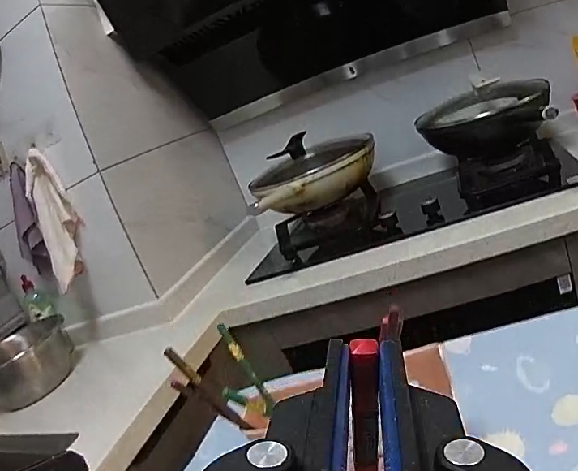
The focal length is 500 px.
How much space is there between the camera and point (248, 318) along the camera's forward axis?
992mm

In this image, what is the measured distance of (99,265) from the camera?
3.549 feet

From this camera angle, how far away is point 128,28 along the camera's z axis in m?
1.10

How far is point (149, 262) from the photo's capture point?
107.3cm

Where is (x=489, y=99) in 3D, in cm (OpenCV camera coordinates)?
(42.8, -29.8, 100.2)

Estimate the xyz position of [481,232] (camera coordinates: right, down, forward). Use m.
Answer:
(0.332, -0.005, 0.824)

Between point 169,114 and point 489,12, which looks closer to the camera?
point 489,12

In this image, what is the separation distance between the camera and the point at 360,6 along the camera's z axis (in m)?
1.14

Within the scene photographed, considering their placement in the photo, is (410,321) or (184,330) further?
(184,330)

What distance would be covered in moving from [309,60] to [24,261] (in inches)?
35.62

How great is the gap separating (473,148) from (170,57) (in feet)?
2.59

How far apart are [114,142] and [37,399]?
1.900ft

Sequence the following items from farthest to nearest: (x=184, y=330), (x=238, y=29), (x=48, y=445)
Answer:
(x=238, y=29)
(x=184, y=330)
(x=48, y=445)

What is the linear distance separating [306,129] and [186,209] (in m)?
0.42

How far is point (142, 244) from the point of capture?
1068 millimetres

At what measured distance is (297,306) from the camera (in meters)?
0.95

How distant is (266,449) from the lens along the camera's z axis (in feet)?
0.26

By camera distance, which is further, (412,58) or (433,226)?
(412,58)

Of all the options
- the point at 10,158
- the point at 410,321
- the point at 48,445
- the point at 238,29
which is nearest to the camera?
the point at 48,445

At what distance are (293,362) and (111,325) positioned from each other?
1.454 ft

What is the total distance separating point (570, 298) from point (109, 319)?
3.242ft

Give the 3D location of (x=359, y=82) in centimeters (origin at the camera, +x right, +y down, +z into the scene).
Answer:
(18.8, -42.4, 134.2)

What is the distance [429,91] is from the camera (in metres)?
1.29
